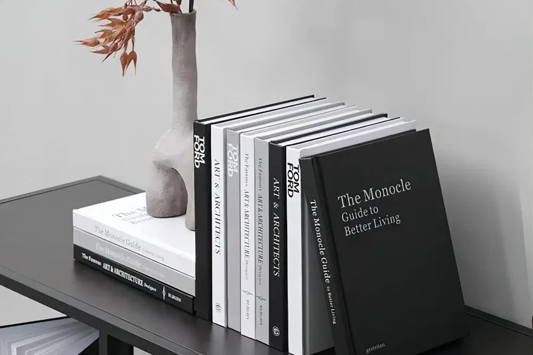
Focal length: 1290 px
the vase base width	0.06 meters
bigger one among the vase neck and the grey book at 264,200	the grey book
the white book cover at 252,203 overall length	0.26 meters
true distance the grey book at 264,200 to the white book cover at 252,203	0.02 meters
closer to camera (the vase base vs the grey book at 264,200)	the grey book
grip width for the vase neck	0.03 meters
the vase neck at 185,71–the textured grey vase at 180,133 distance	0.08 meters
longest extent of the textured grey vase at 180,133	0.27 meters
